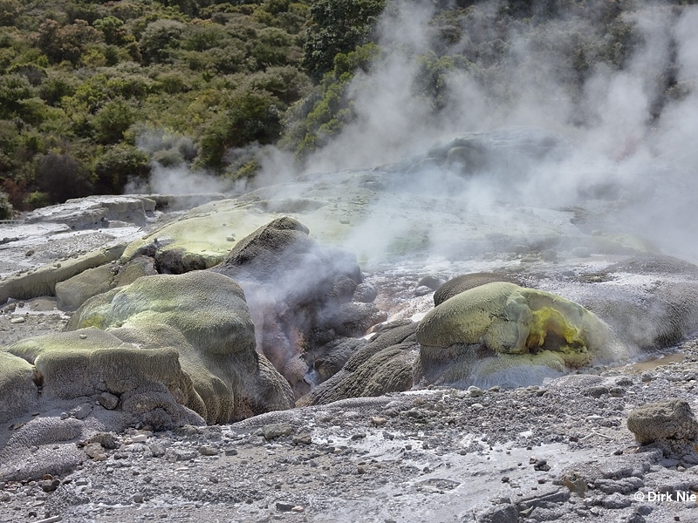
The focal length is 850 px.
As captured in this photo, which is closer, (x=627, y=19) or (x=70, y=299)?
(x=70, y=299)

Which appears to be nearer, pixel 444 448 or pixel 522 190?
pixel 444 448

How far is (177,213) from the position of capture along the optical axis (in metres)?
13.6

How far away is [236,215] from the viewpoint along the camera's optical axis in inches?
403

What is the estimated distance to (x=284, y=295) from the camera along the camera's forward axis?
786cm

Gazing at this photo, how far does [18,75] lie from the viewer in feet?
85.4

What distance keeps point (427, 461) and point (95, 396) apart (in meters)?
1.77

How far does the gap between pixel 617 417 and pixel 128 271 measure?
242 inches

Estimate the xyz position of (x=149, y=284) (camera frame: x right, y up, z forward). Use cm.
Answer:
(-146, -17, 627)

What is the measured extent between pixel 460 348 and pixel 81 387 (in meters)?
2.45

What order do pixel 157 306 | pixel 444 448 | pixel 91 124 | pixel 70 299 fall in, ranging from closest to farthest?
pixel 444 448 < pixel 157 306 < pixel 70 299 < pixel 91 124

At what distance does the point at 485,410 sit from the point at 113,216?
10.1m

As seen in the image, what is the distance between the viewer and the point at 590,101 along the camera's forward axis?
14.1 metres

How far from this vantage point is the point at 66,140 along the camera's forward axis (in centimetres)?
2299

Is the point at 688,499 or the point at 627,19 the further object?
the point at 627,19

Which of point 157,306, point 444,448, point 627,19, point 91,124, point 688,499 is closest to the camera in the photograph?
point 688,499

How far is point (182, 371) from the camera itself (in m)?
4.78

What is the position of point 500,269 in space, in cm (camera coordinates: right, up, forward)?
(149, -8, 841)

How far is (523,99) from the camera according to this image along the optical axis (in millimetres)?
14592

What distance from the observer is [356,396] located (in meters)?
6.05

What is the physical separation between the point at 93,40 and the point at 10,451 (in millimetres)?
29190

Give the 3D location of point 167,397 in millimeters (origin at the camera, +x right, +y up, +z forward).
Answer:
(-961, -721, 4526)

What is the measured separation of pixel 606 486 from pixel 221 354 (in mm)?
3099
